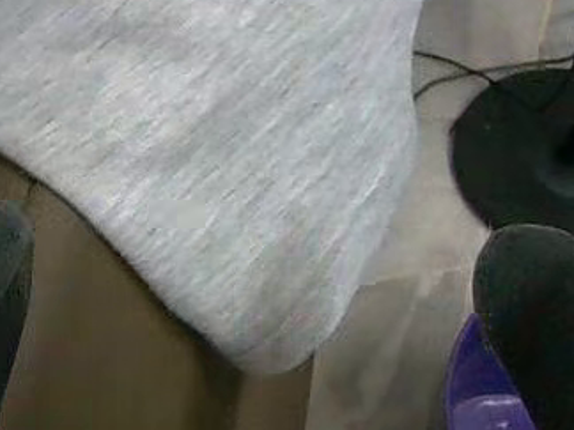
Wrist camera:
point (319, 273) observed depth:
185 millimeters
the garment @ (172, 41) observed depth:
158 millimeters
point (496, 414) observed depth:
842 millimeters
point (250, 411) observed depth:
222 millimeters
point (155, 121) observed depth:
155 millimeters
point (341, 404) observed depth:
852 millimeters
